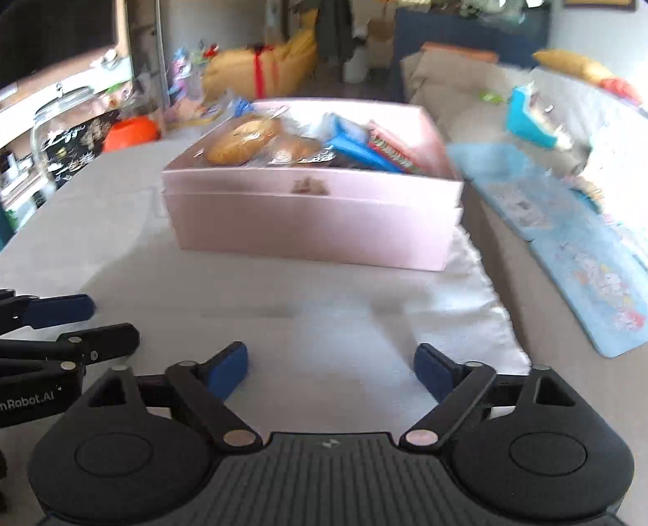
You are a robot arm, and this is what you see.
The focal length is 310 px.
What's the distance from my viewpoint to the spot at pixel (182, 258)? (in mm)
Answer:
218 millimeters.
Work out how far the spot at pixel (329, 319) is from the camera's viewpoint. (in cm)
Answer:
17.7 centimeters.
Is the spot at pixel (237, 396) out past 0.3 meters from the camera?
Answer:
No.
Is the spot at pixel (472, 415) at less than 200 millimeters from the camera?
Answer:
Yes.
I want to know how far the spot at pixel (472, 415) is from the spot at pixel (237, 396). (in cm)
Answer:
11.6 centimeters.
